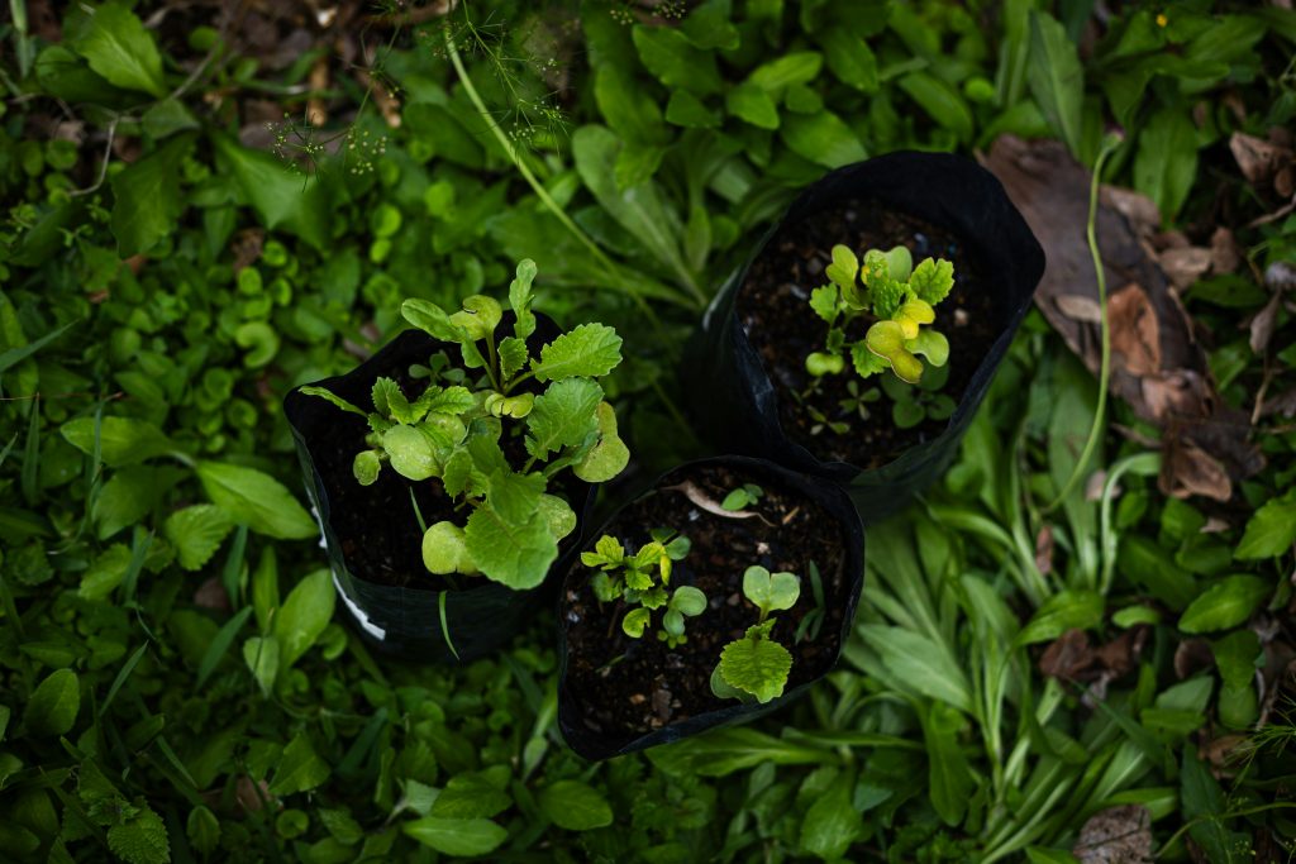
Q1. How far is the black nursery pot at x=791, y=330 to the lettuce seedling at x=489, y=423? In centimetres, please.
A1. About 14.1 centimetres, straight-line.

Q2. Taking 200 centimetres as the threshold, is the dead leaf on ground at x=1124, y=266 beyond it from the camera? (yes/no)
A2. no

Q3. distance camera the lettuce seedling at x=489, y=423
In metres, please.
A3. The depth is 0.580 metres.

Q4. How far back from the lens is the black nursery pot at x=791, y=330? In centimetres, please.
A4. 65.6 centimetres.

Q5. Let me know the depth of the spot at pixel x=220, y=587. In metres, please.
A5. Approximately 0.688 metres.

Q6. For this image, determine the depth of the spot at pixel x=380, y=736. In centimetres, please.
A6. Depth: 66.8 centimetres.

